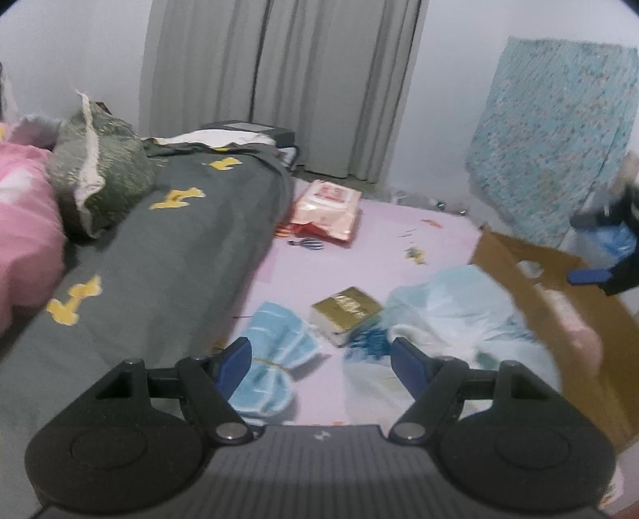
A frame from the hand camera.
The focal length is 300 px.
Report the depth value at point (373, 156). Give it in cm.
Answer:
231.3 cm
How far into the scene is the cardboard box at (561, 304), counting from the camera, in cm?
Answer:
45.2 cm
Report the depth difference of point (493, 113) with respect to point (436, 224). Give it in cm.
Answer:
88.4 cm
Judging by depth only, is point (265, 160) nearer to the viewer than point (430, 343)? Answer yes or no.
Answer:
No
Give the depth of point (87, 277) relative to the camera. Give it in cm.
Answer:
24.4 cm
